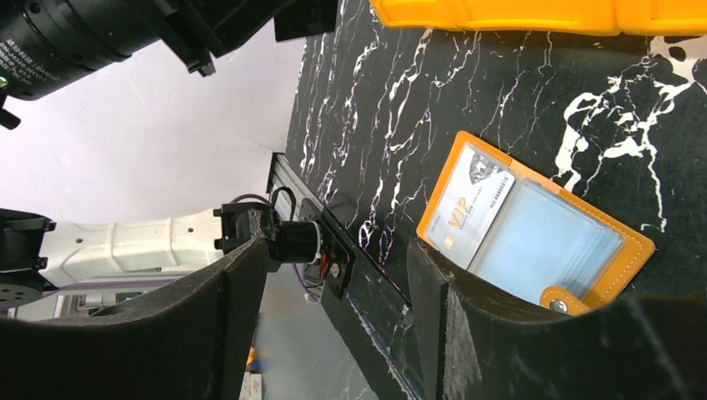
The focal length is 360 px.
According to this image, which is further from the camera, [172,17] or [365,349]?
[365,349]

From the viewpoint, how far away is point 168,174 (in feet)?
2.334

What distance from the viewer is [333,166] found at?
1.746 ft

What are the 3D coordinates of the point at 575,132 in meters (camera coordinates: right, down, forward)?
(0.136, -0.044, 0.220)

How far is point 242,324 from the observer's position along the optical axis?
11.4 cm

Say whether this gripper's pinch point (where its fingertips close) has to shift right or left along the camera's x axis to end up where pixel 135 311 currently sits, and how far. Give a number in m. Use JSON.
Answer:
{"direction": "left", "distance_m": 0.037}

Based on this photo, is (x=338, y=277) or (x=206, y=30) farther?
(x=338, y=277)

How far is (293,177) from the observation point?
69.3 cm

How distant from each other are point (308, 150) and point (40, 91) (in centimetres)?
41.2

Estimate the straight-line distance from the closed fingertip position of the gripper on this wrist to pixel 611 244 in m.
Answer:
0.152

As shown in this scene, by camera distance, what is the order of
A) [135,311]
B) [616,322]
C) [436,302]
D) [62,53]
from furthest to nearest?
[62,53]
[436,302]
[135,311]
[616,322]

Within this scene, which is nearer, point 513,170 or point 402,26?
point 513,170

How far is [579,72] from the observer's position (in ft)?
0.722

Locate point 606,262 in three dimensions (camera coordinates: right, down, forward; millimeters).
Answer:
(136, 32, 193)

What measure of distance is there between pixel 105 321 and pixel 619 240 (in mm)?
223

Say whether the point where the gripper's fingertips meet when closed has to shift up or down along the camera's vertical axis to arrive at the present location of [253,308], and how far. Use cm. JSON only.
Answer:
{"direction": "down", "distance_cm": 2.0}

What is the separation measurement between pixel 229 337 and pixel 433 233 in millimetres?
238

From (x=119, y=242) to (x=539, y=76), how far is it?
456 millimetres

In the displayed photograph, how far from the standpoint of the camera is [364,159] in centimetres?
44.9

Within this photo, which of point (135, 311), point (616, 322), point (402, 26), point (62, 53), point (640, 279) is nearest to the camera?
point (616, 322)

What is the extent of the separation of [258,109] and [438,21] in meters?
0.510

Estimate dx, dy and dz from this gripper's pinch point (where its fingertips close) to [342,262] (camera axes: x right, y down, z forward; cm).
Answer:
(-0.8, 6.0, 32.9)

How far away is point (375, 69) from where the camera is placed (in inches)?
17.35

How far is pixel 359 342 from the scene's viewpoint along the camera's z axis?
431mm

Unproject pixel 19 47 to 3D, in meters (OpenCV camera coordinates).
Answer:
(-0.195, -0.091, 0.208)

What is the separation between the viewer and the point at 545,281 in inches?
8.64

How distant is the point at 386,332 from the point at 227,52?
30.7 cm
